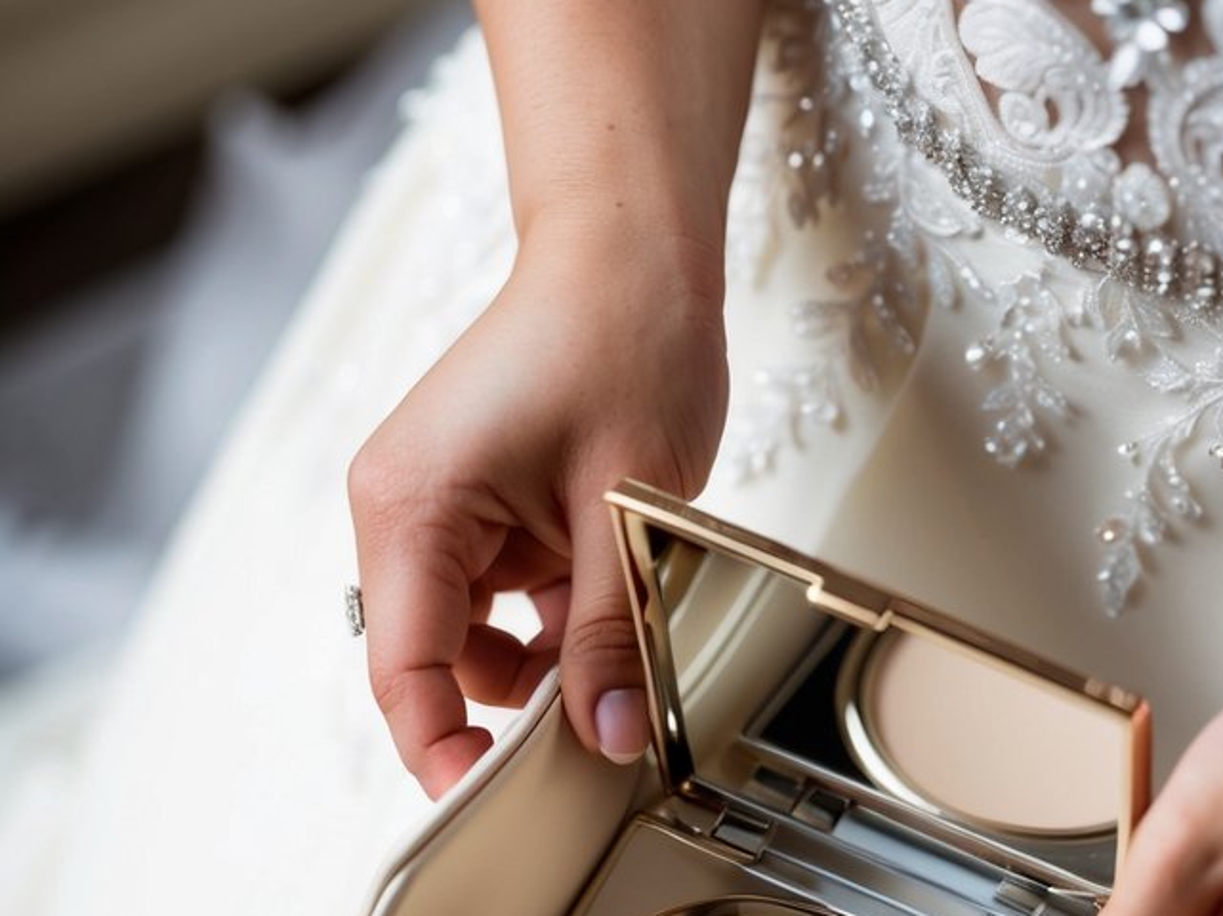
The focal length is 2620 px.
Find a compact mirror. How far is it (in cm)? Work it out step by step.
Position in the image: (872, 703)
Endpoints: (636, 596), (1132, 813)
Size in the image = √((1132 - 636)² + (813 - 596)²) = 541 px
Physical size ≈ 7.9 cm
Depth = focal length × physical size / size in the image = 2620 × 7.9 / 541 = 38.3 cm
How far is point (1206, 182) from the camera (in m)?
0.380
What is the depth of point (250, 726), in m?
0.524
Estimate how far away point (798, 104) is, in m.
0.460
